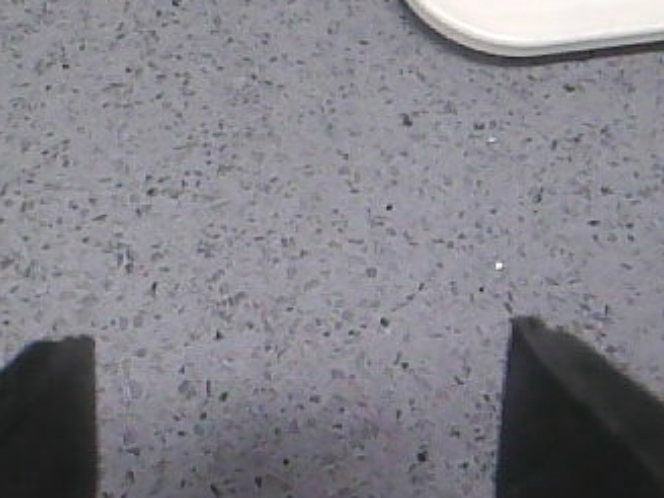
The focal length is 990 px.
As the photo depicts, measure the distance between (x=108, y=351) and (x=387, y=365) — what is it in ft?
0.22

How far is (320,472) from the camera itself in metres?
0.23

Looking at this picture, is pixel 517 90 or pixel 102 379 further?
pixel 517 90

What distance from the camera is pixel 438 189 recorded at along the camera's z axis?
265mm

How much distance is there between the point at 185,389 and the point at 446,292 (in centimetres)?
6.9

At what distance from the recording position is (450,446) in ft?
0.78

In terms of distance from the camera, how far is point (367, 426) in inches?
9.26

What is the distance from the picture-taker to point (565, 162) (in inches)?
10.78

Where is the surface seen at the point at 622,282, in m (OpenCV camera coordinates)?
(0.074, 0.008, 0.261)

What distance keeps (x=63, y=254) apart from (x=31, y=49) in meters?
0.06

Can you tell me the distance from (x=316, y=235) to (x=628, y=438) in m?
0.17

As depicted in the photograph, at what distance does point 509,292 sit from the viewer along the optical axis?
0.26 metres

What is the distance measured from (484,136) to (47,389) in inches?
7.72

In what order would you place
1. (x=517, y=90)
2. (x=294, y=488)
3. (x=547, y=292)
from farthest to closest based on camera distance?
(x=517, y=90)
(x=547, y=292)
(x=294, y=488)

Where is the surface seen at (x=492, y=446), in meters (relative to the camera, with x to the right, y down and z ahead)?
(0.037, 0.045, 0.238)

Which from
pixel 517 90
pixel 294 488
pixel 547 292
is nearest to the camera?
pixel 294 488

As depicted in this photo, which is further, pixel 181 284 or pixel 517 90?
pixel 517 90

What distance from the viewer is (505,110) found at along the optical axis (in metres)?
0.28

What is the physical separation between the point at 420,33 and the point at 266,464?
0.430ft

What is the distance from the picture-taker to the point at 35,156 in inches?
9.92

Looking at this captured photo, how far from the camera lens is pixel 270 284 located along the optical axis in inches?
9.71

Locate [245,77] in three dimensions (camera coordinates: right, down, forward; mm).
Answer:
(-24, -47, 271)
